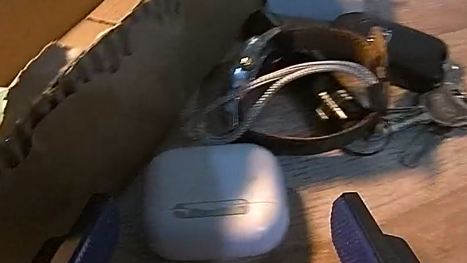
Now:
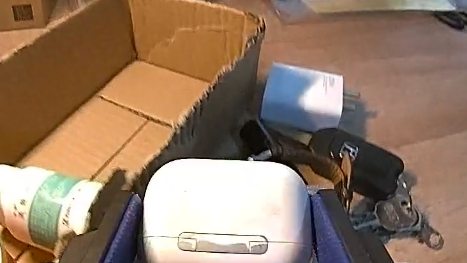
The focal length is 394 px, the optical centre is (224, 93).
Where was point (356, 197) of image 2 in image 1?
[397, 91]
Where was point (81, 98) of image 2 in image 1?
[69, 23]
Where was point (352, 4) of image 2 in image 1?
out of view
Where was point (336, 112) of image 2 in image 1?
out of view
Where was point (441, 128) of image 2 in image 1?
out of view
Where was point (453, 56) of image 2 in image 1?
out of view
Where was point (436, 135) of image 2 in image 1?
out of view
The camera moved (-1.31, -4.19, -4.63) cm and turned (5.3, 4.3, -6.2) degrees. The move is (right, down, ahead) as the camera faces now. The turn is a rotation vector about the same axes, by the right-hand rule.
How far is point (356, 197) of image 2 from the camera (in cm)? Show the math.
In image 1: (397, 91)
Lens distortion: too large to triangulate
Estimated depth ≈ 23.9 cm
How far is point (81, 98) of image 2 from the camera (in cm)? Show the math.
In image 1: (69, 23)
Lens distortion: too large to triangulate
Estimated depth ≈ 28.7 cm
